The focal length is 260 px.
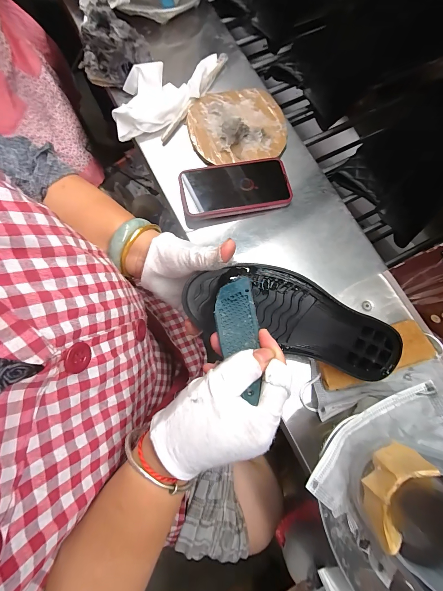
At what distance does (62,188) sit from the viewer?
29.1 cm

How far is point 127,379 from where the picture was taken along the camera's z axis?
24.9 cm

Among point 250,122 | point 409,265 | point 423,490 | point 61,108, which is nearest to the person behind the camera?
point 423,490

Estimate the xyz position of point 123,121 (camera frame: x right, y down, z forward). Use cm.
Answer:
(-15.4, -27.3, 41.3)

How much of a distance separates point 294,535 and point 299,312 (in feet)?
1.48

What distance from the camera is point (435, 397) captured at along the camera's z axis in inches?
10.73

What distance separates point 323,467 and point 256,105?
0.51m

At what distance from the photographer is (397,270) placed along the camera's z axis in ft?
1.17

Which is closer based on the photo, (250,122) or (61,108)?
(250,122)

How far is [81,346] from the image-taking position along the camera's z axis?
0.20 meters

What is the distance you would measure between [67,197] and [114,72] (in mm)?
284

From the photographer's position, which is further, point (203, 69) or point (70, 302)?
point (203, 69)

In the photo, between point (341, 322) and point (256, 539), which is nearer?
point (341, 322)

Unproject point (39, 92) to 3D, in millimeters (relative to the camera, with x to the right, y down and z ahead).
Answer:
(-514, -572, 745)

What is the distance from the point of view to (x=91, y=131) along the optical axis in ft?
3.83

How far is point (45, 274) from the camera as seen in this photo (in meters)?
0.18

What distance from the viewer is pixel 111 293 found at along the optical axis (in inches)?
9.23

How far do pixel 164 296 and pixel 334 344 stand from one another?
193 millimetres

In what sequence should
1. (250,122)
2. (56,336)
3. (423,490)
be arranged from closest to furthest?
1. (56,336)
2. (423,490)
3. (250,122)

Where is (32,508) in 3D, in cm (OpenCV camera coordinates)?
(-12.3, 13.8, 17.1)

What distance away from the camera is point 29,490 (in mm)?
173

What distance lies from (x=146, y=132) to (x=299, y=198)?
10.43 inches

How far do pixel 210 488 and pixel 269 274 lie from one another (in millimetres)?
336
